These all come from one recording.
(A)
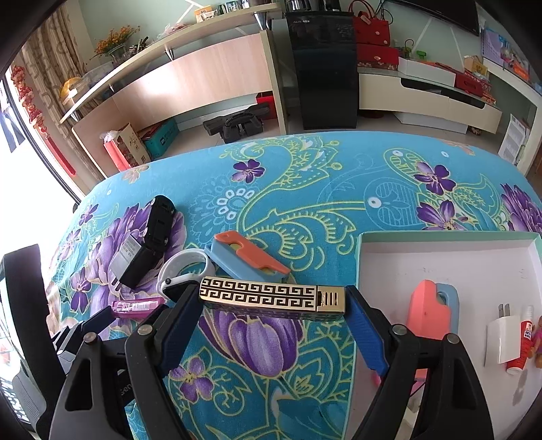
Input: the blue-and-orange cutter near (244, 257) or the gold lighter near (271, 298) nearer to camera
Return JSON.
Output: {"result": "gold lighter"}
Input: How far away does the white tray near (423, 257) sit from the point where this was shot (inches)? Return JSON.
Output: {"result_in": 6.1}
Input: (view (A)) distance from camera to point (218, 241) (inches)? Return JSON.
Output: {"result_in": 6.9}
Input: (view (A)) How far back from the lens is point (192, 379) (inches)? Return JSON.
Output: {"result_in": 5.3}
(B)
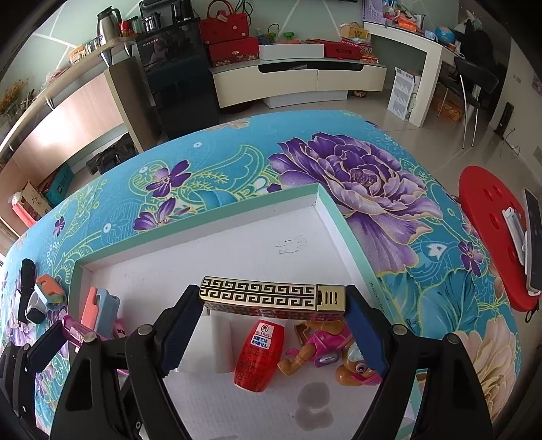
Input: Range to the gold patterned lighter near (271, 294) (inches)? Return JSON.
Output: {"result_in": 4.1}
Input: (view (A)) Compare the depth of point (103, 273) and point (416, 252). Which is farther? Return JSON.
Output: {"result": "point (103, 273)"}
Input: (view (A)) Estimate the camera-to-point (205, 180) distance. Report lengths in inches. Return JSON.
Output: {"result_in": 10.6}
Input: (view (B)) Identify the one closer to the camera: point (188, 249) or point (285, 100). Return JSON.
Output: {"result": "point (188, 249)"}
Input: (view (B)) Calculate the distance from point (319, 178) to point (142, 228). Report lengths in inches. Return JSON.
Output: {"result_in": 8.5}
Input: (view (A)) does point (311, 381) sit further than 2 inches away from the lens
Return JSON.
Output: {"result": true}
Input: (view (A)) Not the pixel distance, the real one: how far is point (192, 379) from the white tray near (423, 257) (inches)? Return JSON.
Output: {"result_in": 9.2}
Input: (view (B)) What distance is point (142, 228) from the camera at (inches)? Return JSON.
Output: {"result_in": 8.4}
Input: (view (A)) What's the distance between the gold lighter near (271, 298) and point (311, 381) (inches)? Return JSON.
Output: {"result_in": 3.4}
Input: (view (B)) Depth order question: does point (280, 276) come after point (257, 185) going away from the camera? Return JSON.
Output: {"result": false}
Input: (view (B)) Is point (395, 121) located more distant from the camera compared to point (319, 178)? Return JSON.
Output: {"result": true}
